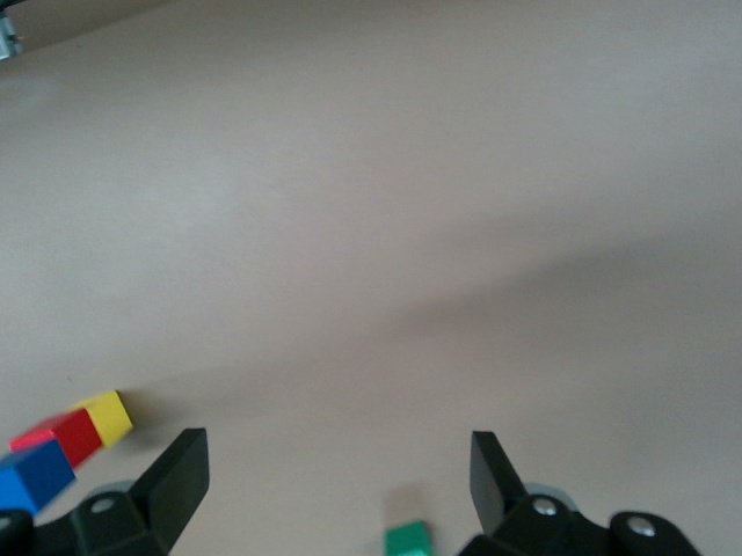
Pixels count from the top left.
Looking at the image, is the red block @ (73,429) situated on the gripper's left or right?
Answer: Left.
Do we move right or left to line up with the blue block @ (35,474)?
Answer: Left.
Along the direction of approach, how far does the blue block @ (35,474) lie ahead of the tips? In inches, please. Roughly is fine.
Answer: ~9 in.
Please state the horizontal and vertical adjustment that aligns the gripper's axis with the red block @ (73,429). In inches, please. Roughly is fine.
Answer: 11 in to the left and 5 in down.
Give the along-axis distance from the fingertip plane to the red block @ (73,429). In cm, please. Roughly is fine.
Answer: ~28 cm.
